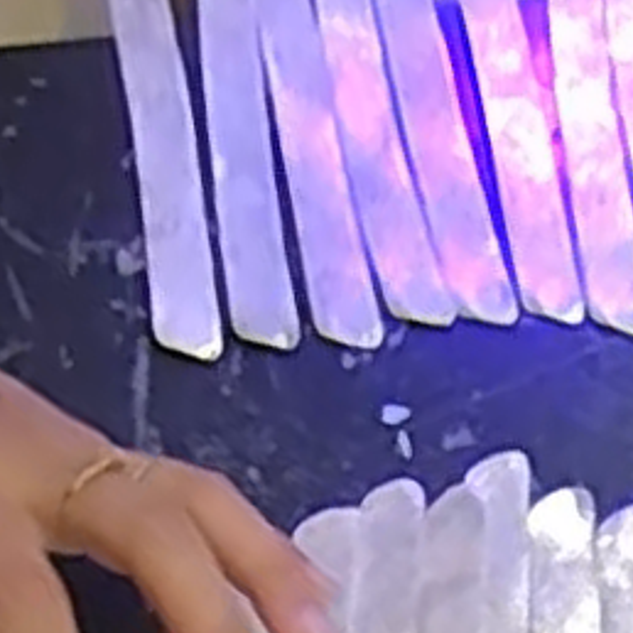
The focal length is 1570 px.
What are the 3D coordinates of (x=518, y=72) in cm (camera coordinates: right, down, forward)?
(6.5, -7.8, 49.7)

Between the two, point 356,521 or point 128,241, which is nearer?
point 356,521

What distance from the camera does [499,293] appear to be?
1.506 ft

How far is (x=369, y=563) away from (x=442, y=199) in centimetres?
11.7

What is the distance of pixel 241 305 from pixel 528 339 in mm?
84

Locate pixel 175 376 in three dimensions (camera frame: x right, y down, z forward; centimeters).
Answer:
(-4.0, 1.7, 45.1)

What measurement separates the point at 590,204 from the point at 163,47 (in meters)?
0.145

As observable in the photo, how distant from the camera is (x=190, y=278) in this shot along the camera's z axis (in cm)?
46.4

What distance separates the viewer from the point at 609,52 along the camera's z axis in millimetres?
501

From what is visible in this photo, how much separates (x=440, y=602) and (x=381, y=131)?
153 millimetres

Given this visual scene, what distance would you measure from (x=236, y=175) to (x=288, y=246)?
0.029 meters

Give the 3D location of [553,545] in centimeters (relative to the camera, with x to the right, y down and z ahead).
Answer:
(6.4, 6.2, 42.0)

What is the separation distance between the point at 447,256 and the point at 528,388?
0.048m

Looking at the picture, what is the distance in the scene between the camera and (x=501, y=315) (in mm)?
457

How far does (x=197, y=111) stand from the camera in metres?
0.494

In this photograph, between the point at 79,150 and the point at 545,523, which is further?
the point at 79,150

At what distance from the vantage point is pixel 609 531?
42.3 cm

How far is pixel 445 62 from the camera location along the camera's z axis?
0.498 metres

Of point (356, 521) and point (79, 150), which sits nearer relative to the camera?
point (356, 521)

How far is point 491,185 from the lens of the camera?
18.80 inches

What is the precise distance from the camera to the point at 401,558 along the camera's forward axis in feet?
1.380
